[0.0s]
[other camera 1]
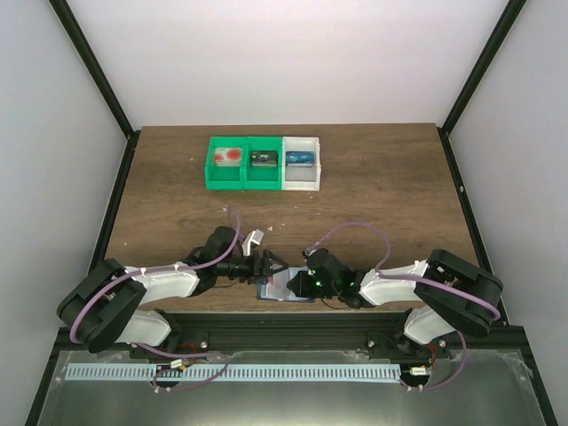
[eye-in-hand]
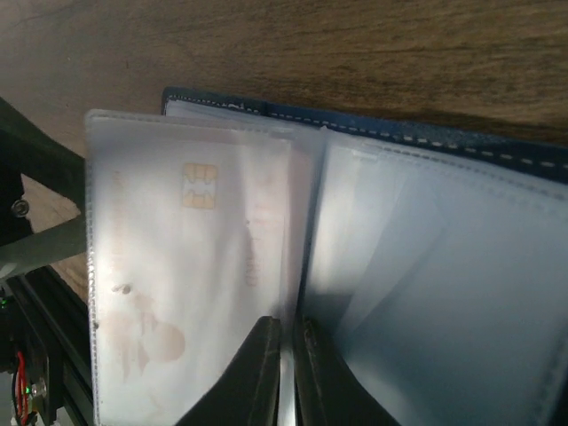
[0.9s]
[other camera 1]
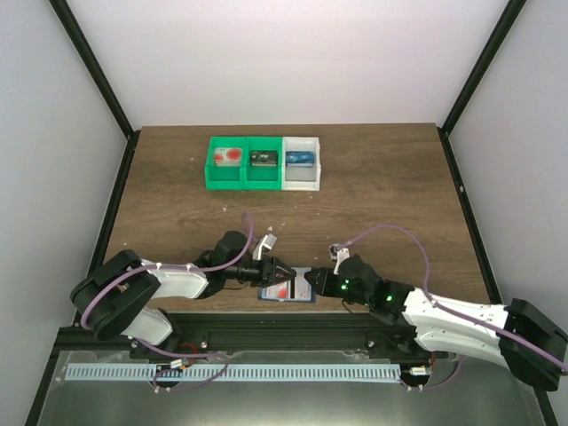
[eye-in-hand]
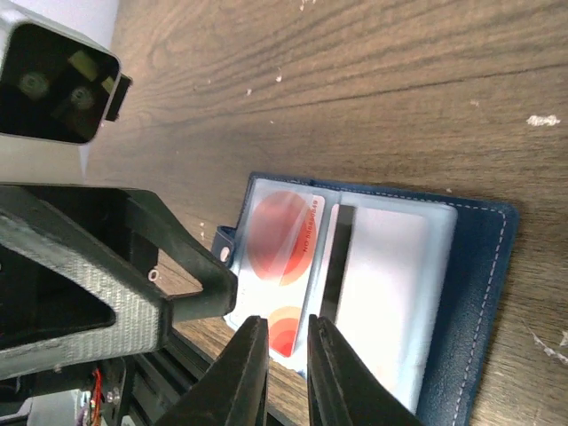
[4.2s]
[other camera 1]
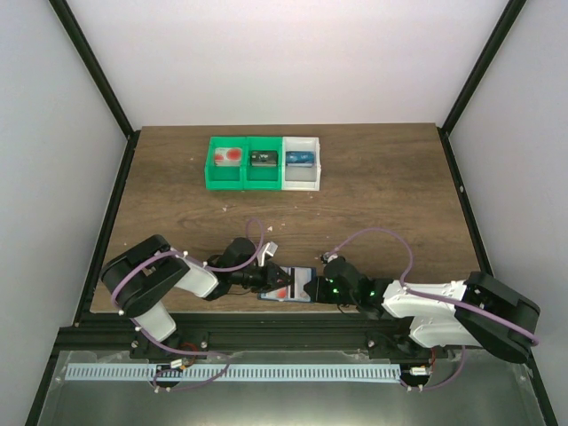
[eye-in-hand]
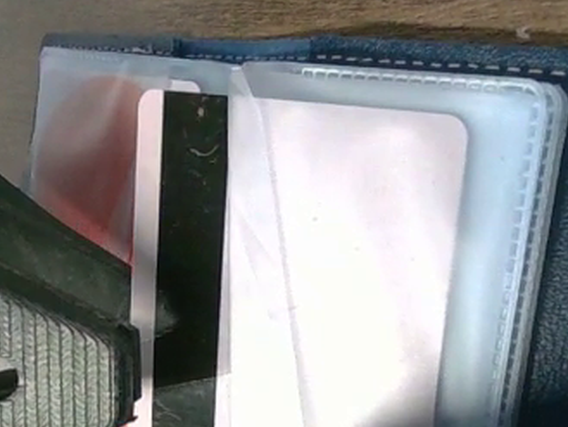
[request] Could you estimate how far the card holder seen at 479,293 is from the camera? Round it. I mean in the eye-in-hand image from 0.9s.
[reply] 5 inches
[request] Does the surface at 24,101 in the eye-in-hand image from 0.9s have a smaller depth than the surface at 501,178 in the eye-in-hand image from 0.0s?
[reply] no
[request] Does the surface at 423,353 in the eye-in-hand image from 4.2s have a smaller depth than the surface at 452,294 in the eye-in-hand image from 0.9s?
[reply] yes
